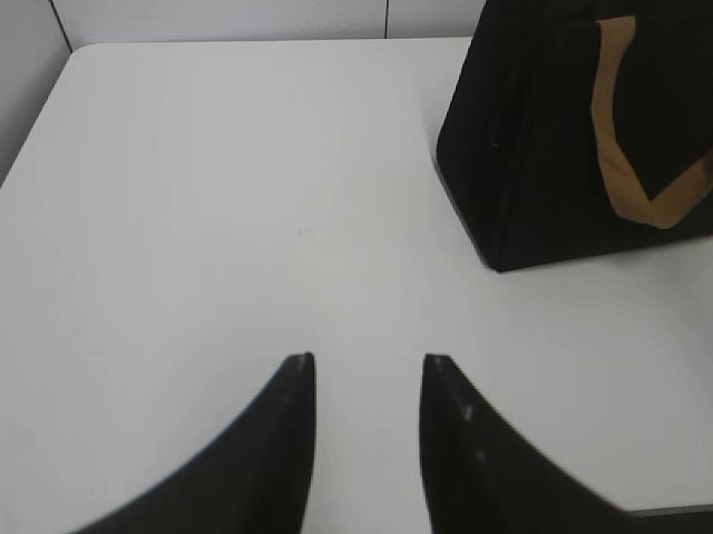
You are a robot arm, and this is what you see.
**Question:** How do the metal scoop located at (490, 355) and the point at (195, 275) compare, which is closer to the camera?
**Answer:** not in frame

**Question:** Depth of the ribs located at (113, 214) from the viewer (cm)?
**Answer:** not visible

**Question:** Is distance camera to the point at (319, 208) smaller than 30 centimetres?
**Answer:** no

**Question:** What depth does the camera see the point at (207, 366) at (cm)?
**Answer:** about 38.9 centimetres

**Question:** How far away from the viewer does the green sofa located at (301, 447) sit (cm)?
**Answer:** no green sofa visible

**Question:** Where in the image can you see the bag?
**Answer:** (557, 135)

